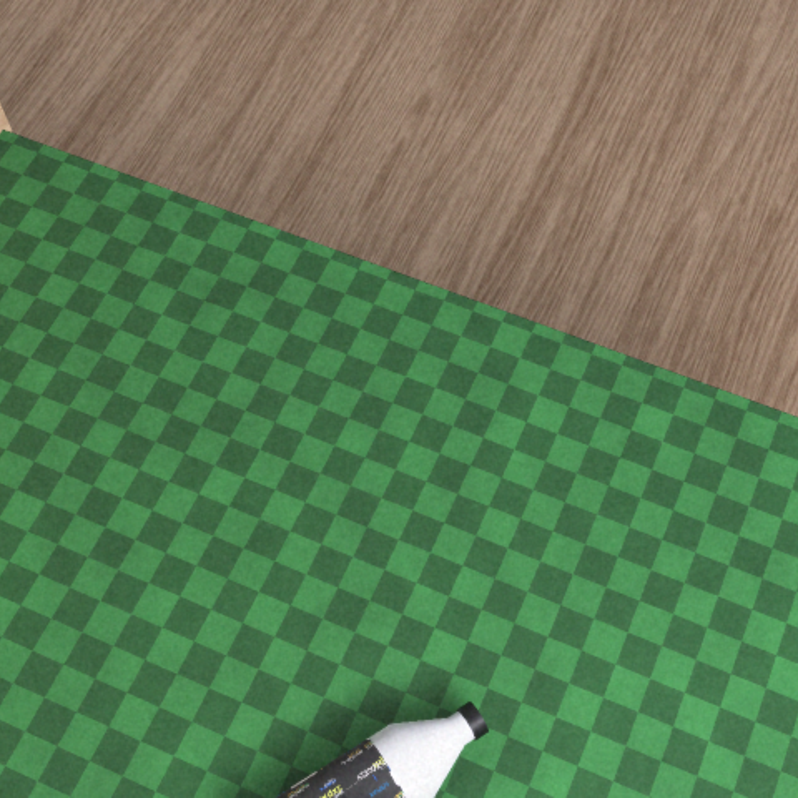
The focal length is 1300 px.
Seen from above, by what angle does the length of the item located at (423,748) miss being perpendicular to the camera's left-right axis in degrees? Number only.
61

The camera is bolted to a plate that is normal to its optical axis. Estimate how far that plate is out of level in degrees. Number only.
28

